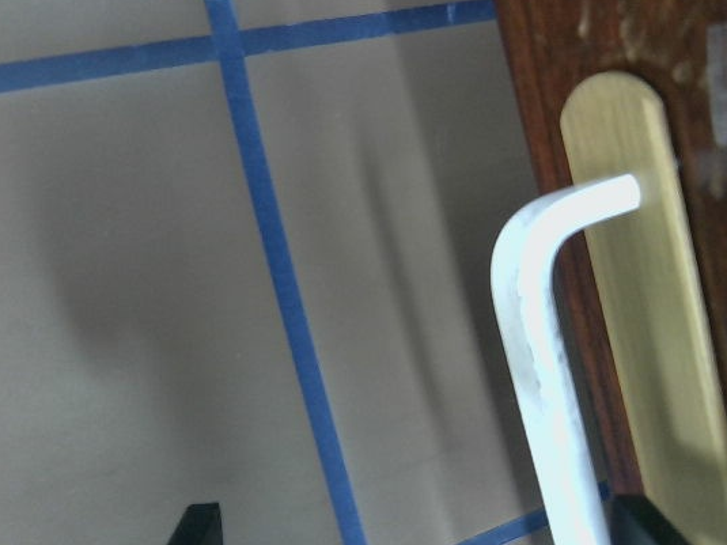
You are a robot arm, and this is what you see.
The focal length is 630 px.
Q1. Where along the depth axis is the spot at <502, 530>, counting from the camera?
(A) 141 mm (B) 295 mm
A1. (B)

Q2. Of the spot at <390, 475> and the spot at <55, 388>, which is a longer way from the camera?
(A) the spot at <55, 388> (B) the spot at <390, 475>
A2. (B)

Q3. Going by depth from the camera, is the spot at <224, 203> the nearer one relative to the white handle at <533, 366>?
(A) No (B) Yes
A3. (A)

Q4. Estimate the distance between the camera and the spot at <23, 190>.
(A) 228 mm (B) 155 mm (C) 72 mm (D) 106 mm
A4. (A)

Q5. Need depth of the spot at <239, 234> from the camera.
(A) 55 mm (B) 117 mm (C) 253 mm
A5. (C)

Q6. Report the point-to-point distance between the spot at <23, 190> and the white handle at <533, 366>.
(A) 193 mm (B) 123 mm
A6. (A)

